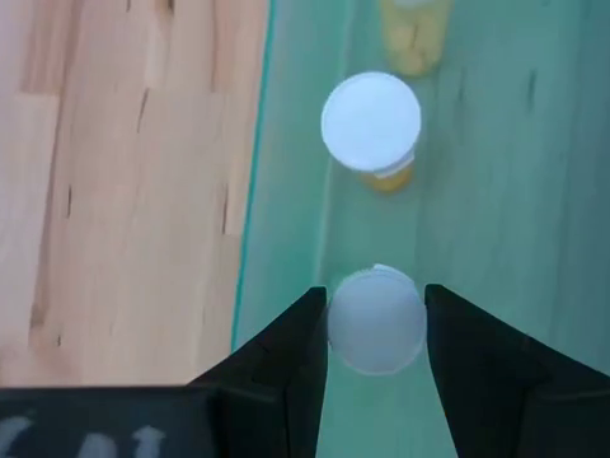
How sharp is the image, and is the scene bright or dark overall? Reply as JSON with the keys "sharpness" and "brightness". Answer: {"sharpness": "somewhat blurry", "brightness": "bright"}
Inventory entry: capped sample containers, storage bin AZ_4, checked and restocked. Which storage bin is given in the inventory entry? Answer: Bin AZ_4
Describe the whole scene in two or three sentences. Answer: Small containers with white lids stand in a line on a greenish, glass-like surface, and black gripper fingers sit on either side of the nearest one. Light wood with dark streaks fills the left side of the view.
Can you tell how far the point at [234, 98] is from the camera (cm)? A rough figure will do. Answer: 19
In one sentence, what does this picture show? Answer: It shows a black gripper positioned around a white-lidded container, with more containers lined up beyond it on a green-tinted surface beside light wood.
